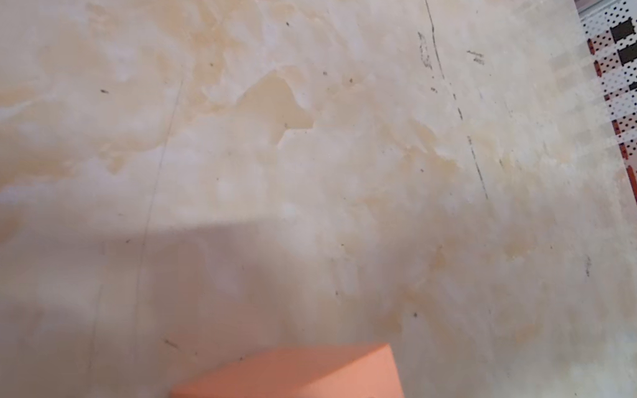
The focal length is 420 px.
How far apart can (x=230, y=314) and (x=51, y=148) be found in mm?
78

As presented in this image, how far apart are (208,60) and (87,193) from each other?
2.97 inches

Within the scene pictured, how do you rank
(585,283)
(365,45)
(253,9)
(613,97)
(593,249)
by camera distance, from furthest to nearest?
(613,97), (593,249), (585,283), (365,45), (253,9)

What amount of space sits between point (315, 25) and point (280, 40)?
3.0cm

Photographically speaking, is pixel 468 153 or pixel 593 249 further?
pixel 593 249

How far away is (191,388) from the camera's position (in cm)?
12.0

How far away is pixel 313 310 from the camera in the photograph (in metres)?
0.17

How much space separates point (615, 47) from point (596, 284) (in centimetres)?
37.3

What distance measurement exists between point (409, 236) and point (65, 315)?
0.17 metres

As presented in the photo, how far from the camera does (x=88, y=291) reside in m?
0.12

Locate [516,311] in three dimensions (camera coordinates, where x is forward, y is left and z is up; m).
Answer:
(0.285, -0.124, -0.069)

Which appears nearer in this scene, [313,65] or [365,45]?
[313,65]

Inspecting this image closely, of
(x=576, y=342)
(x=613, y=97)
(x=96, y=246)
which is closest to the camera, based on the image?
(x=96, y=246)

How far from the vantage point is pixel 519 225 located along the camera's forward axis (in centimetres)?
32.2

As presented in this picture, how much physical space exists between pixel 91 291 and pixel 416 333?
6.11 inches

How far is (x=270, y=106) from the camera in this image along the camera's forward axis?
0.622 ft

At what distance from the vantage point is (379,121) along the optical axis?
24.2 centimetres

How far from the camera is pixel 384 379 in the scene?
111 mm

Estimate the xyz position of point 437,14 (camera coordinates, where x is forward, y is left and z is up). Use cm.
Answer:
(32.3, -8.0, 12.1)

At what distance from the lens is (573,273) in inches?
14.23

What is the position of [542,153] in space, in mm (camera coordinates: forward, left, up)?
(385, -183, 33)

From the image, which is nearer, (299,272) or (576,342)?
(299,272)

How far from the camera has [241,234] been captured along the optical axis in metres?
0.16
